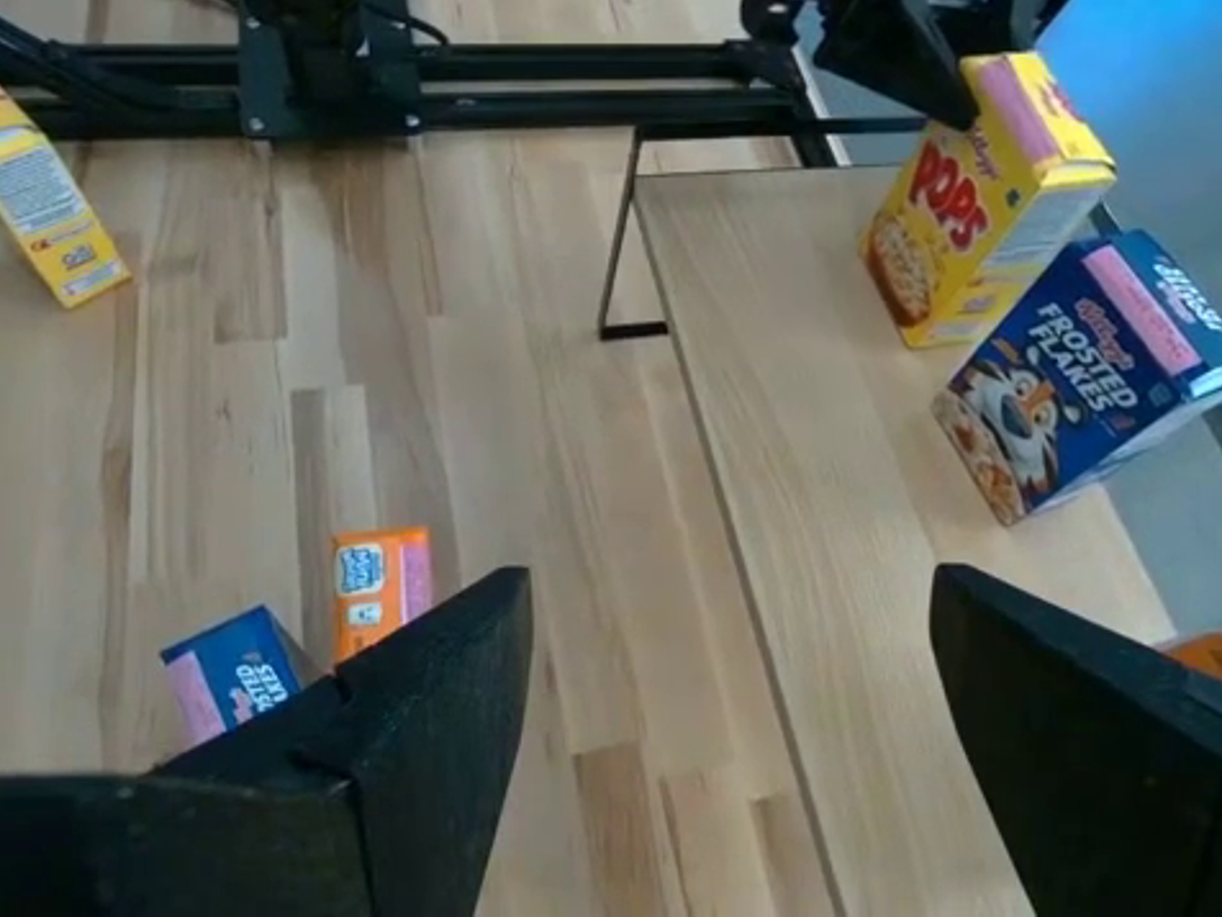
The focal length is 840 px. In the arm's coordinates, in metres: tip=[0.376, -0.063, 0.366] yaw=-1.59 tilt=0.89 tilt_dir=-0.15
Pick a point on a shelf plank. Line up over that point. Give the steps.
Shelf plank: at (815, 378)
Going straight down, the gripper lands at: (561, 848)
Gap right in the image ≈ 0.103 m
Gap up in the image ≈ 0.201 m
Image right, in the arm's axes = (cos(yaw), sin(yaw)) = (cos(-1.59), sin(-1.59)) = (-0.019, -1.000)
Image up, in the arm's axes = (-sin(yaw), cos(yaw)) = (1.000, -0.019)
Move = gap right × image right + gap up × image up = 0.103 × (-0.019, -1.000) + 0.201 × (1.000, -0.019) = (0.199, -0.107) m
New position = tip + move = (0.376, -0.063) + (0.199, -0.107) = (0.575, -0.170) m
Distance to move = √(0.199² + (-0.107)²) = 0.226 m
Lined up already (within 0.02 m)? 0.226 ≥ 0.02, so no
